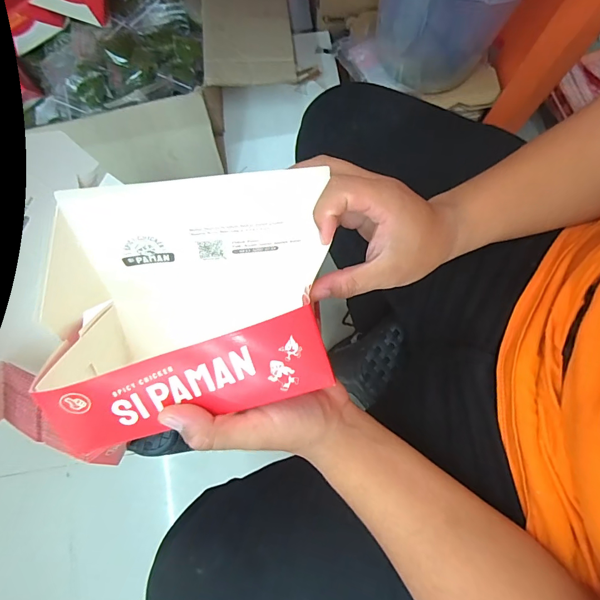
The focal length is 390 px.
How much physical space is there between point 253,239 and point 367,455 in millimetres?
182

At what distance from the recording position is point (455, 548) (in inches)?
10.24

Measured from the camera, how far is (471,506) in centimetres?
28.6

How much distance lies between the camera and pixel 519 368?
0.317 metres

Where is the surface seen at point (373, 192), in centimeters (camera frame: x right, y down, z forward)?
(5.0, -7.3, 26.3)

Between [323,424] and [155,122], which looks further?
[155,122]

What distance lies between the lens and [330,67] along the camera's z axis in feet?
2.514

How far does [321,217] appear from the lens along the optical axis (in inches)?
10.40

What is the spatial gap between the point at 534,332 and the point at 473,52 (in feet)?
2.020

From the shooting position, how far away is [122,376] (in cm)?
23.0

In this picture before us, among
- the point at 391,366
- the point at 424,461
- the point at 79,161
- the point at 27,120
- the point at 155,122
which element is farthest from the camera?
the point at 27,120

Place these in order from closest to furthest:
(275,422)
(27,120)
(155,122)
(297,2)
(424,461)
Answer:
(275,422)
(424,461)
(155,122)
(27,120)
(297,2)

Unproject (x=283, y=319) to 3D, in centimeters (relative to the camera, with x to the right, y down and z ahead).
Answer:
(-1.0, 1.2, 23.9)

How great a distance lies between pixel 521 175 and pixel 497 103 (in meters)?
0.501

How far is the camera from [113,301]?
12.81 inches

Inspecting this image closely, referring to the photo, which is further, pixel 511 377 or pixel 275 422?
pixel 511 377

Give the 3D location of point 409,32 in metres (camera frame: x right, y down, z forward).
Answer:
(0.214, -0.522, 0.757)

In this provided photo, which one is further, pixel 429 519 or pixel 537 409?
pixel 537 409

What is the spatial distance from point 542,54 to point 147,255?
24.81 inches

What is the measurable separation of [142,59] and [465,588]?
0.850 metres

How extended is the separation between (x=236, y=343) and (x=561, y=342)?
0.814 ft

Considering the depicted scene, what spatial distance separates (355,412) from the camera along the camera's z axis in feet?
0.997

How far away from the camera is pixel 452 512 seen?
0.893 ft
